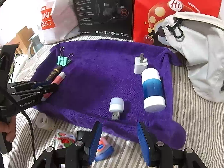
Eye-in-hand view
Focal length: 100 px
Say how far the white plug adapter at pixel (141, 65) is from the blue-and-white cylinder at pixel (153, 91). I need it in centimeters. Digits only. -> 6.8
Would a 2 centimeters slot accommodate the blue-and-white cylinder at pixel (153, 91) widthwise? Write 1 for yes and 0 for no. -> 0
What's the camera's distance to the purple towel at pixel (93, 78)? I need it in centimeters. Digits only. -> 21.4
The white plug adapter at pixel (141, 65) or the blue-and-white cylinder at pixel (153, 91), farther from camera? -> white plug adapter
